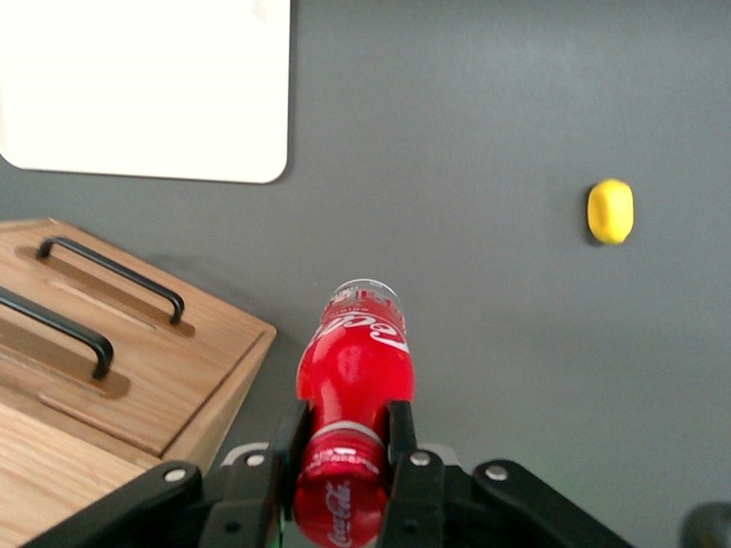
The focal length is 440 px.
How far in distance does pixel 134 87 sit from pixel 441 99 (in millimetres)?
392

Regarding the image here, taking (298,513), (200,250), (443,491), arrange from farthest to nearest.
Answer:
(200,250), (298,513), (443,491)

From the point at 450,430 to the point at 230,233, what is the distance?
433mm

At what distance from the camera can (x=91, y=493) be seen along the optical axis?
298 millimetres

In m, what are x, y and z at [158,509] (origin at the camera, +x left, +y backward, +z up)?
(0.046, -0.094, -0.051)

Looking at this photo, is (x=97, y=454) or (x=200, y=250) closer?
(x=97, y=454)

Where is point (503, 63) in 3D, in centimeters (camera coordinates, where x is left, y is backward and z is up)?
(-16.6, -55.0, 26.6)

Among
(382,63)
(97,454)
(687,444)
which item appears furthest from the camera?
(687,444)

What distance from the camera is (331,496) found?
11.8cm

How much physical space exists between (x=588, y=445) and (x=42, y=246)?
2.549ft

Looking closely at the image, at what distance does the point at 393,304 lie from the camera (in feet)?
0.881

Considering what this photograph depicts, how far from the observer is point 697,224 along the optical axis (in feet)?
1.950

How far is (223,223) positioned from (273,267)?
90 millimetres

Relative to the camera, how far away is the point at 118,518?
0.087 m

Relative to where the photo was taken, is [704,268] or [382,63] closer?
[382,63]

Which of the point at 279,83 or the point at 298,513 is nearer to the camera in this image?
the point at 298,513

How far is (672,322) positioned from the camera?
2.051ft

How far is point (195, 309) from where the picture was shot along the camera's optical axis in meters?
0.549

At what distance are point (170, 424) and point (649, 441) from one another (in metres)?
0.682

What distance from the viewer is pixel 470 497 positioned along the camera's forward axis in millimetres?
101

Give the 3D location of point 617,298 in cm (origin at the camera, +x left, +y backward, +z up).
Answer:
(-34.8, -61.7, -3.4)

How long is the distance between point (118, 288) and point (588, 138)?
23.89 inches

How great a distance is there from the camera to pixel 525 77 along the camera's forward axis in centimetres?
55.4
